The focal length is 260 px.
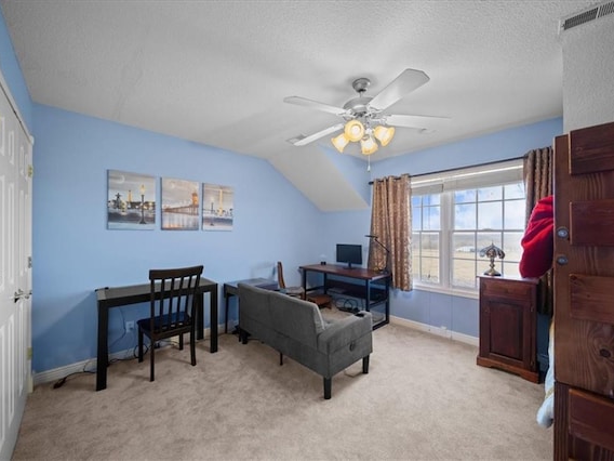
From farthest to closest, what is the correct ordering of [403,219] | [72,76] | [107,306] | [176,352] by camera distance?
[403,219] > [176,352] > [107,306] > [72,76]

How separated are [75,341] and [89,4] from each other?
9.16 feet

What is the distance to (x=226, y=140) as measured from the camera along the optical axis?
3.35m

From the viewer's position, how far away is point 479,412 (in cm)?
199

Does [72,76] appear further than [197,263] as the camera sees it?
No

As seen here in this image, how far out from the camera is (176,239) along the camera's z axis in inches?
128

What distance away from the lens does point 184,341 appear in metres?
3.22

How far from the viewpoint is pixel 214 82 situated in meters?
2.06

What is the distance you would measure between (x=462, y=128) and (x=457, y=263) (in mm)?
1703

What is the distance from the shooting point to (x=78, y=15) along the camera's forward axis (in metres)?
1.43

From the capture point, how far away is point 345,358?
7.50ft

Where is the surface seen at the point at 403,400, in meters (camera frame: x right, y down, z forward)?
(0.79, 1.39, 2.13)

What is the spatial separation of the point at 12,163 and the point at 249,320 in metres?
2.32

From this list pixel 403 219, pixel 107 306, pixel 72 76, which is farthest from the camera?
pixel 403 219

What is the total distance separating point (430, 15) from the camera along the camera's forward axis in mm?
1383

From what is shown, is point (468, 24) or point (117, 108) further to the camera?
point (117, 108)

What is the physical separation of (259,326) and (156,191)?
1975 millimetres

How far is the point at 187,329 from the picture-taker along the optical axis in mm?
2660

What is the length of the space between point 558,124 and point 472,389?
2.70 metres

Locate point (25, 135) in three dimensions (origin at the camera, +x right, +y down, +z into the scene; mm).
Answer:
(-2187, -736, 2060)

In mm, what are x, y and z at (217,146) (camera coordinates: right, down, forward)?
(-1213, -1145, 3589)

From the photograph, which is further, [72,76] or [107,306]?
[107,306]

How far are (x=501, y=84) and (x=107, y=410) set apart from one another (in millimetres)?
3971
